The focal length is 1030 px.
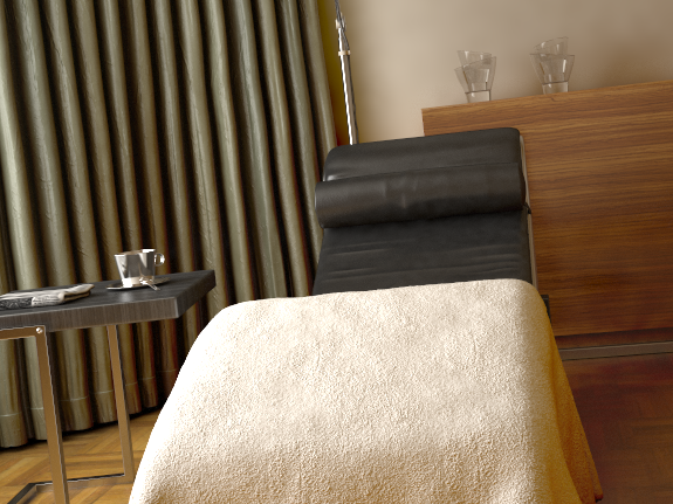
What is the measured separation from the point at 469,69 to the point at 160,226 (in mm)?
1178

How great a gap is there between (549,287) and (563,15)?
105 centimetres

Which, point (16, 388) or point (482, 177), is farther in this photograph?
point (16, 388)

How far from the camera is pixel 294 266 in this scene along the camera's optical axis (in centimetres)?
368

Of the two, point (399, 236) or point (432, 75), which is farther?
point (432, 75)

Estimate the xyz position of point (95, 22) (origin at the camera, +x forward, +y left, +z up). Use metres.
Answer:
(3.29, 0.77, 0.73)

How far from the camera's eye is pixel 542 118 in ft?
11.2

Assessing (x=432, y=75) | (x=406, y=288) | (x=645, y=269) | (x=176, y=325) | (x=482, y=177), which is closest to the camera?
(x=406, y=288)

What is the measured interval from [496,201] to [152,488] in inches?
57.3

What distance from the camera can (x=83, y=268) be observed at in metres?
3.26

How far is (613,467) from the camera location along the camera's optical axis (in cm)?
236

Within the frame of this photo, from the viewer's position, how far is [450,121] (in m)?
3.46

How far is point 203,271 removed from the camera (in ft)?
8.48

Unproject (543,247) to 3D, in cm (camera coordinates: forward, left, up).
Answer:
(345, -70, 2)

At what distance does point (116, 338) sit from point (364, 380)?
1.21m

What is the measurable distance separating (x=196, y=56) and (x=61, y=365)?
1.11 m

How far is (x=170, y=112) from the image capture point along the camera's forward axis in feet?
11.4

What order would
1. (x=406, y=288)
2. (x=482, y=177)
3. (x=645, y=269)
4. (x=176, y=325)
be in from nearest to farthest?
(x=406, y=288)
(x=482, y=177)
(x=645, y=269)
(x=176, y=325)

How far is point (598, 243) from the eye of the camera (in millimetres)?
3415

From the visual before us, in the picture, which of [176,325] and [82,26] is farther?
[176,325]

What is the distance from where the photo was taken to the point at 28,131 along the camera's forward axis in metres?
3.18

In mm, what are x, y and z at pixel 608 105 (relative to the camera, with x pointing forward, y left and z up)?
(3359, -896, 482)

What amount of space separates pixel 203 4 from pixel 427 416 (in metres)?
2.39
